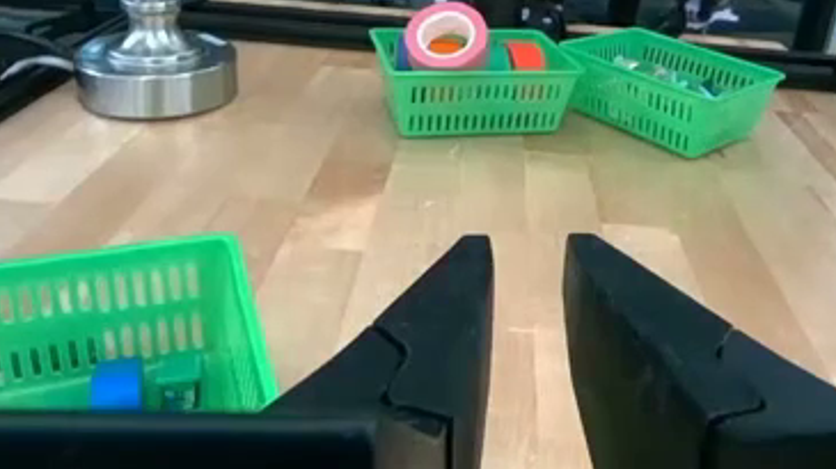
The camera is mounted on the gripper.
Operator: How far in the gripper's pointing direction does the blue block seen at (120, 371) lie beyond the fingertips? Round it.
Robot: The blue block seen at (120, 371) is 14 cm ahead.
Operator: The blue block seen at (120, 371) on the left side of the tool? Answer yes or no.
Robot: Yes.
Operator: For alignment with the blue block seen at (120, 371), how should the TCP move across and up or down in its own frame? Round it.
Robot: To line the gripper up with the blue block seen at (120, 371) in its own frame, it should move 14 cm to the left and 13 cm down.
